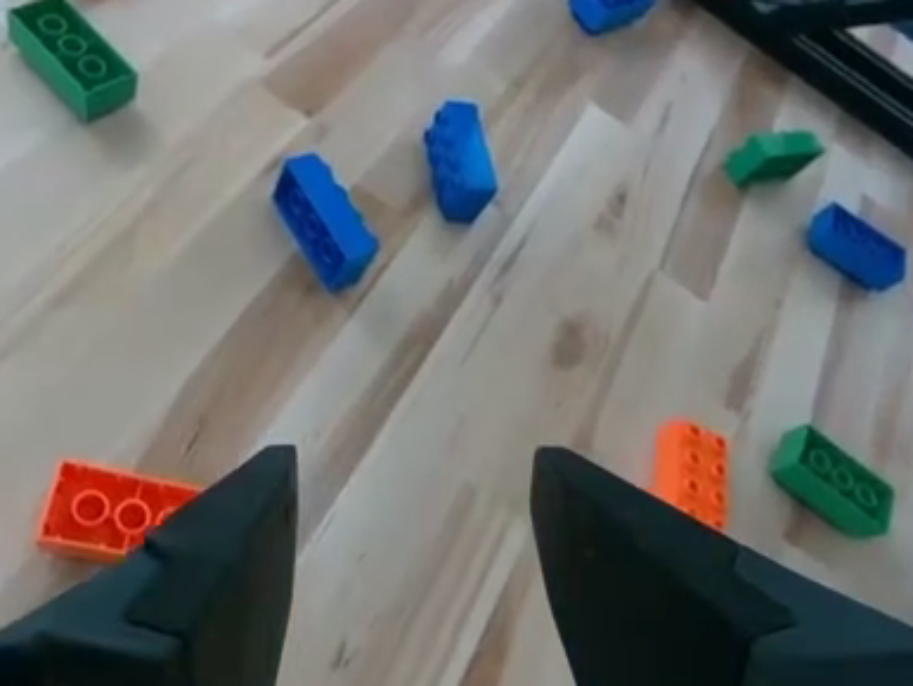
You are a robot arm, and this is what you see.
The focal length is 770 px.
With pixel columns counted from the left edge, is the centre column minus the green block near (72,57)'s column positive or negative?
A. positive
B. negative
A
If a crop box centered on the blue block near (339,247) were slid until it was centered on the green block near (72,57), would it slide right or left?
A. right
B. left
B
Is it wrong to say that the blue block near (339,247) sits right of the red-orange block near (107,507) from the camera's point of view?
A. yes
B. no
B
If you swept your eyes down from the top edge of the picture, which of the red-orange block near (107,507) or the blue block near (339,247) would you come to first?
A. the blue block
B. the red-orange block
A
